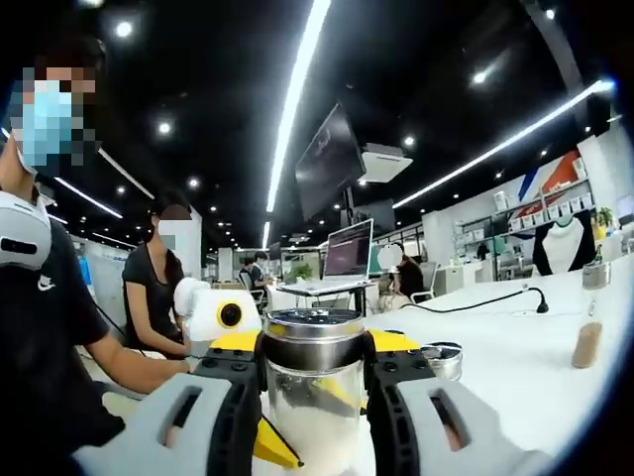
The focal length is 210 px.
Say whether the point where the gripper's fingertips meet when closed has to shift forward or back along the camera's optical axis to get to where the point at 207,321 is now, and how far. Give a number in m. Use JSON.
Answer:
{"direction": "forward", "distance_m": 0.029}

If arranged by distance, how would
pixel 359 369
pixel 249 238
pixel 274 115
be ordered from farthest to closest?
pixel 249 238
pixel 274 115
pixel 359 369

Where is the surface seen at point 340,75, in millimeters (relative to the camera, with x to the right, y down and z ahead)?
(313, -1963, 1973)

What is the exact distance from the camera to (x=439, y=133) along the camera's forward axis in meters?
2.822

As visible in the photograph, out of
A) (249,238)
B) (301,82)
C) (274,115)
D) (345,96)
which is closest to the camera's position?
(301,82)

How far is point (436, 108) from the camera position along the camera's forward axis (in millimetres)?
2294

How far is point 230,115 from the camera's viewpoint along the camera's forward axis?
242.6 centimetres

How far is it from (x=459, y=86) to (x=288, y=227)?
5685mm

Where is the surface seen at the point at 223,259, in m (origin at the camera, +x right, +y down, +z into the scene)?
(-3.003, 0.710, 6.445)

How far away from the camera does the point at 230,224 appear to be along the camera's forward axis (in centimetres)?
633.1

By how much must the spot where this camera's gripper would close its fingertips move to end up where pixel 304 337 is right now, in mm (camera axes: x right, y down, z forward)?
(-16, -13, -45)

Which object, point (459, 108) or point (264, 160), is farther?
point (264, 160)

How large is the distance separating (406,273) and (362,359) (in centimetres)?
226.9

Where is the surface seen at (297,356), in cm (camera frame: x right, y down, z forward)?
(-0.7, 5.2, 8.1)

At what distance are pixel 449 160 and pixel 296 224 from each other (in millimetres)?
4534

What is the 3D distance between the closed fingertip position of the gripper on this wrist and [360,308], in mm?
848

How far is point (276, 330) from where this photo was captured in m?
0.089

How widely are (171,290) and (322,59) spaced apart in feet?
8.350

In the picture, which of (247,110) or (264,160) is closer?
(247,110)

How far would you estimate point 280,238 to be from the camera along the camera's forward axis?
6.769 meters

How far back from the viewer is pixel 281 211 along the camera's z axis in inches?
232.04

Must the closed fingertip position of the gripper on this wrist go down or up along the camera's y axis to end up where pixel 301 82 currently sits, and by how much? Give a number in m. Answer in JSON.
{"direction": "up", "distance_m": 1.474}

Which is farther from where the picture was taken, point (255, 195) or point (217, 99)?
point (255, 195)

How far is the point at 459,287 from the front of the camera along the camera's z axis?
8.698 feet

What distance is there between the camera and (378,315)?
0.653 metres

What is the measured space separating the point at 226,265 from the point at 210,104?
5.251 meters

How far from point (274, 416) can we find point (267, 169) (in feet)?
13.681
